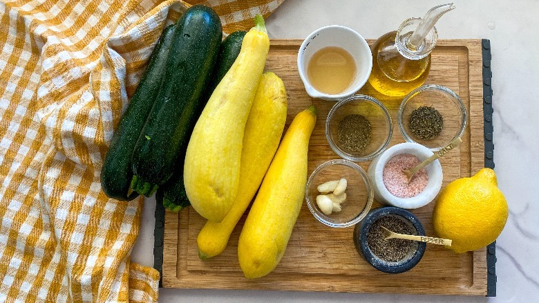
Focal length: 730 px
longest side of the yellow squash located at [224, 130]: 7.4 inches
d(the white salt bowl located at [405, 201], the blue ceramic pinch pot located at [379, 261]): 2.5 inches
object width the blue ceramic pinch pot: 2.8 inches
